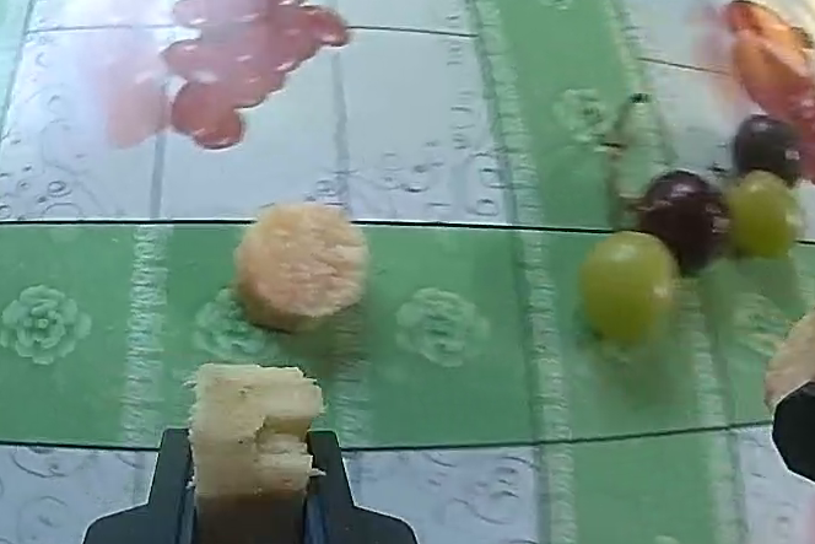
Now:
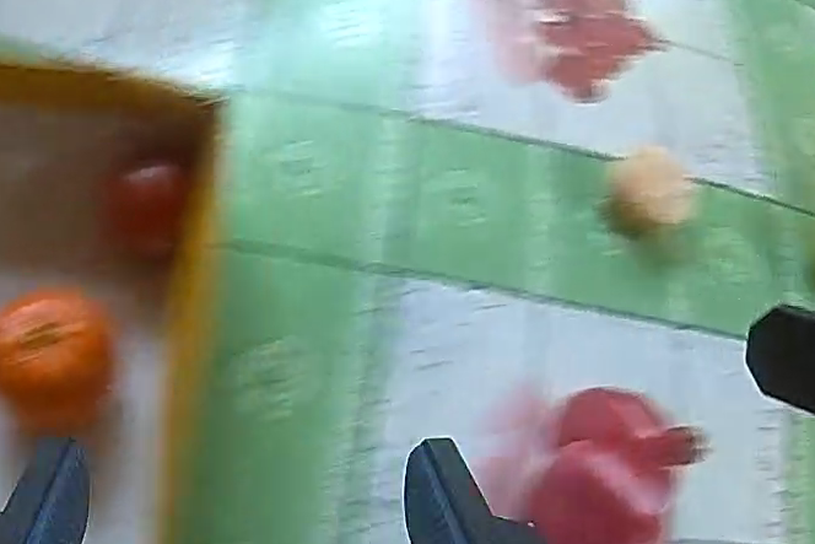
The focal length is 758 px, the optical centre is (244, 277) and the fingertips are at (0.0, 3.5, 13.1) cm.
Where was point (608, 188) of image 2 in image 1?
[241, 269]
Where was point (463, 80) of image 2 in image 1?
[55, 155]
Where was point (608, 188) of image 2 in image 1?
[240, 270]
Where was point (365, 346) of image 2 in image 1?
out of view
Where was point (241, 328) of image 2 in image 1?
out of view
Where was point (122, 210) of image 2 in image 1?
out of view
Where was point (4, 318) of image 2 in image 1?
out of view
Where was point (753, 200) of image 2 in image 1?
[485, 234]
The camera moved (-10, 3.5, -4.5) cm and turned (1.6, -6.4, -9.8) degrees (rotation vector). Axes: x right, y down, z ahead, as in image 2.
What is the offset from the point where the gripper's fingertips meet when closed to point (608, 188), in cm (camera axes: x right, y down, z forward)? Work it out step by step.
In image 1: (241, 269)
Lens distortion: too large to triangulate
Depth by eye ≈ 23.2 cm
Right of the camera ≈ 12.2 cm
Down from the camera ≈ -3.0 cm
Offset = (right, down, depth) - fingertips = (12.2, -3.0, 23.2) - (0.0, 3.5, 13.1) = (12.2, -6.5, 10.1) cm
Would closing now pinch that exact spot? no
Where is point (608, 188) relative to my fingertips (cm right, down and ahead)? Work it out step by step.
In image 1: (240, 270)
Lens distortion: too large to triangulate
Depth by eye ≈ 23.2 cm
Right of the camera ≈ 12.2 cm
Down from the camera ≈ -3.0 cm
Offset = (right, down, depth) - fingertips = (12.2, -3.0, 23.2) - (0.0, 3.5, 13.1) = (12.2, -6.5, 10.1) cm
Would closing now pinch that exact spot? no
